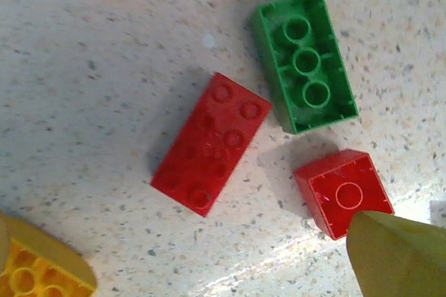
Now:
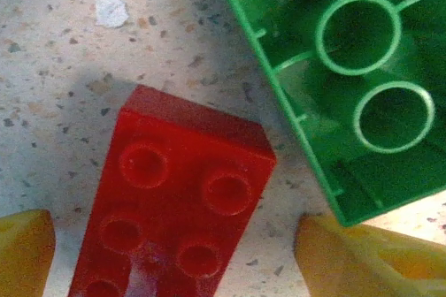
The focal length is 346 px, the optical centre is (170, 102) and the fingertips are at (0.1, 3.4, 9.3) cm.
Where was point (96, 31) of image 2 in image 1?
[200, 48]
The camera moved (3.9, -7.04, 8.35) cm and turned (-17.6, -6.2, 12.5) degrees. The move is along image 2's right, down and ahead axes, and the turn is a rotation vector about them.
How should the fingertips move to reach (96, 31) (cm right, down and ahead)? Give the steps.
In image 1: (200, 48)
Lens distortion: small
With the camera's turn undone = (200, 48) rotated by (17.6, 6.2, -12.5) degrees = (217, -82)
Disparity in x = 217 - 96 = 121 px
Pixels from centre = 217 - 170 = 47 px
Depth = (focal length * move right - pixels from centre * move ahead) / disparity = (346 * 3.9 - 47 * 8.35) / 121 = (1349.4 - 392.45) / 121 = 956.95 / 121 = 7.9 cm
Right of the camera = (x - centre x) * depth / focal length = (96 - 170) * 7.9 / 346 = -1.7 cm
Down from the camera = (y - centre y) * depth / focal length = (31 - 102) * 7.9 / 346 = -1.6 cm
Offset = (right, down, depth) - fingertips = (-1.7, -1.6, 7.9) - (0.1, 3.4, 9.3) = (-1.8, -5.0, -1.4) cm
Between the fingers? no
